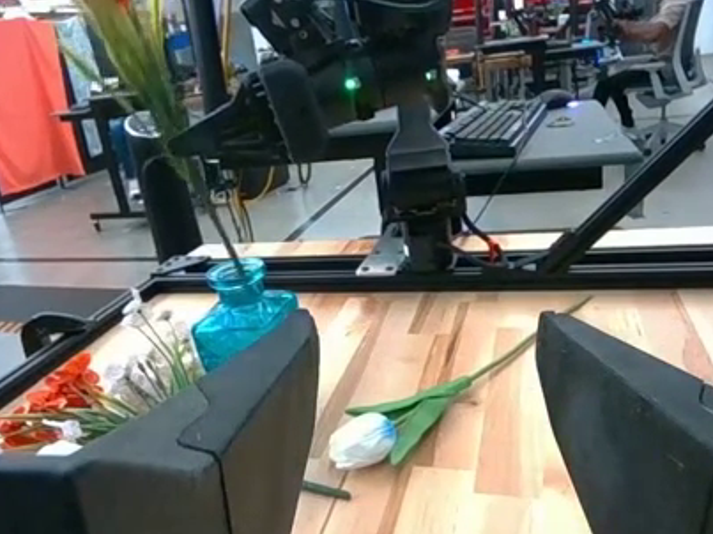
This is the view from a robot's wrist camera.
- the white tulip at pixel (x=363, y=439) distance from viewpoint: 39.2 centimeters.
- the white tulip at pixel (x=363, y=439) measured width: 3.3 centimeters.
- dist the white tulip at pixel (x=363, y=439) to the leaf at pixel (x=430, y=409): 7.1 centimeters.
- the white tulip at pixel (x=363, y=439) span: 4.7 centimeters.
